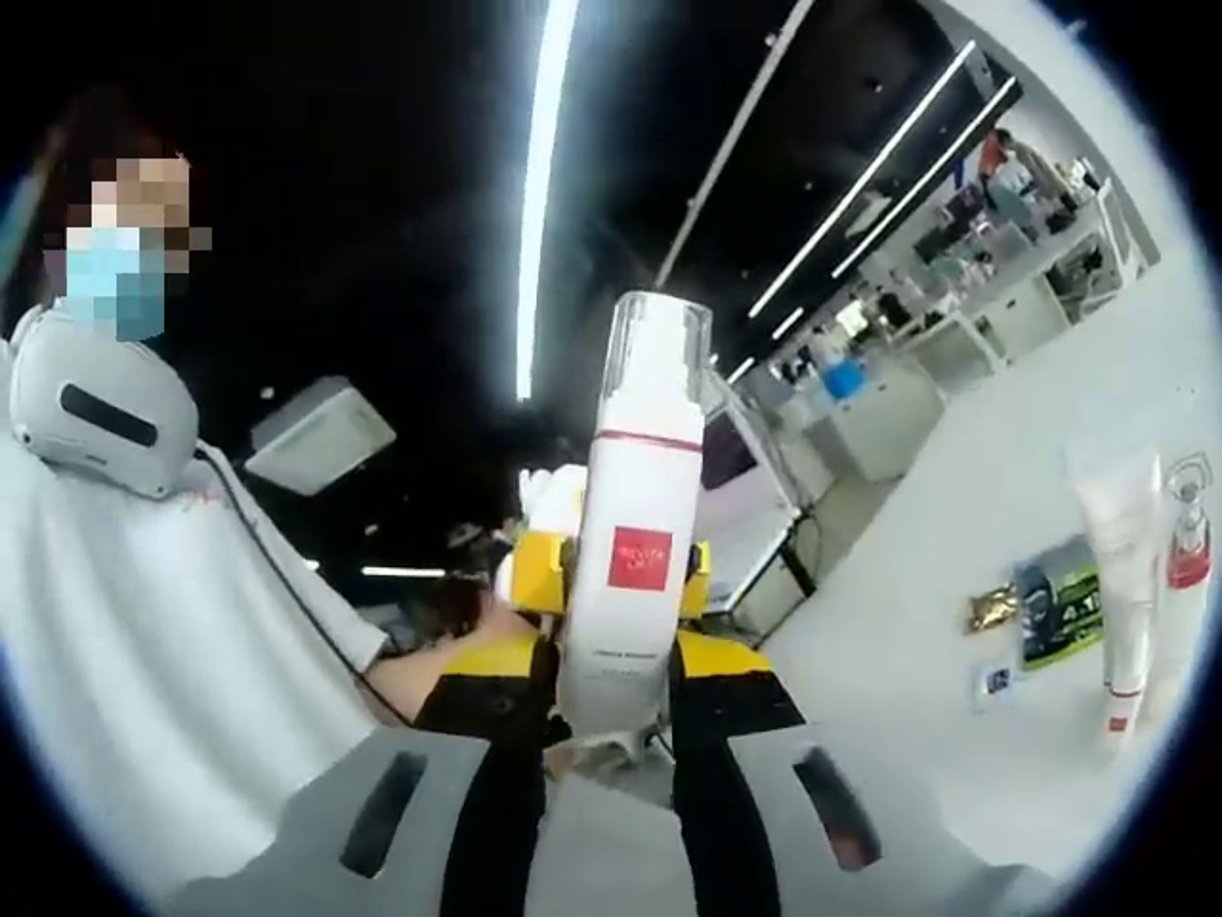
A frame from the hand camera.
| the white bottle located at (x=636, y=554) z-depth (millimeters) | 100 |
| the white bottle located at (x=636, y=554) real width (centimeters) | 3 |
